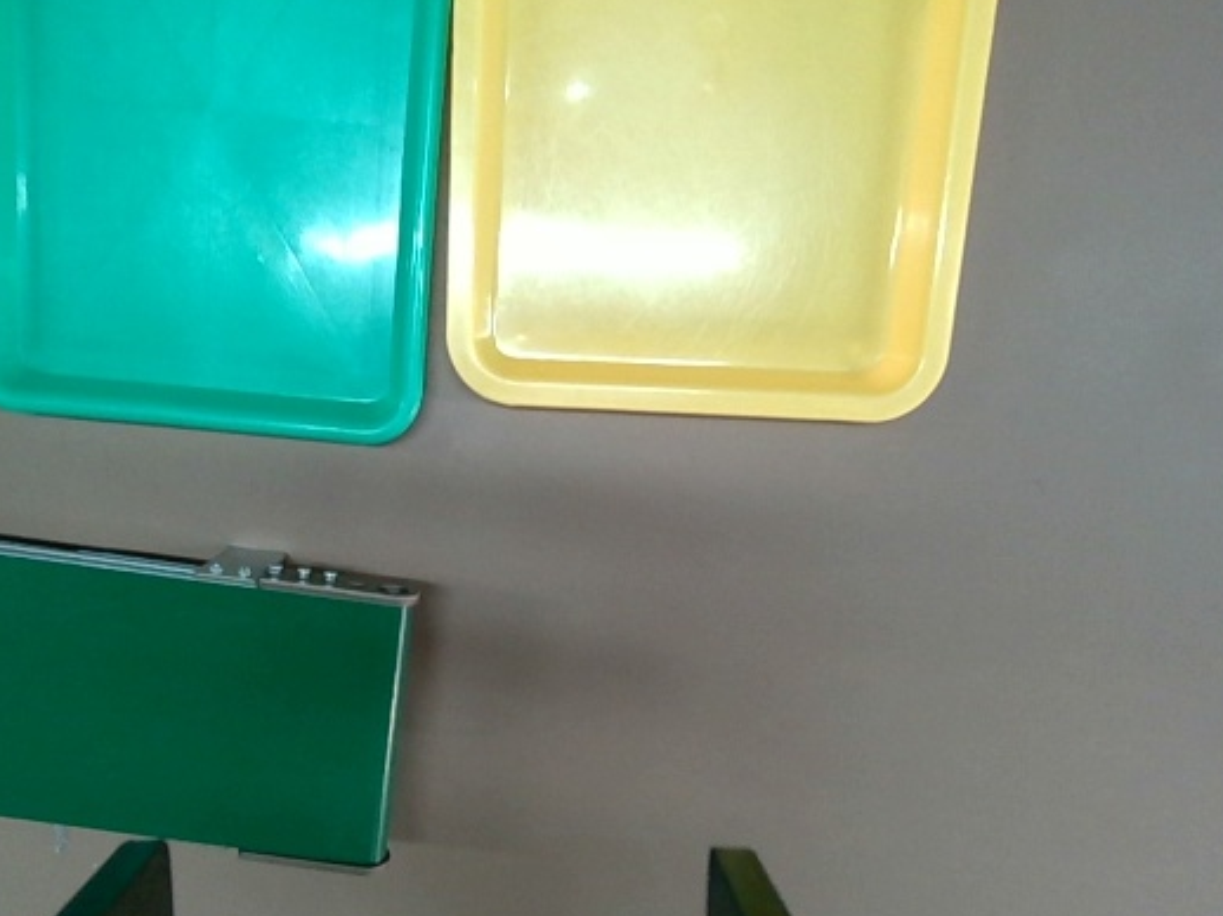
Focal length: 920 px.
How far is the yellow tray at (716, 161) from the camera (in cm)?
47.2
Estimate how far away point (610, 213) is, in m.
0.492
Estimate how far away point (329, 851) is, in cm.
50.0
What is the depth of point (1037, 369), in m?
0.502
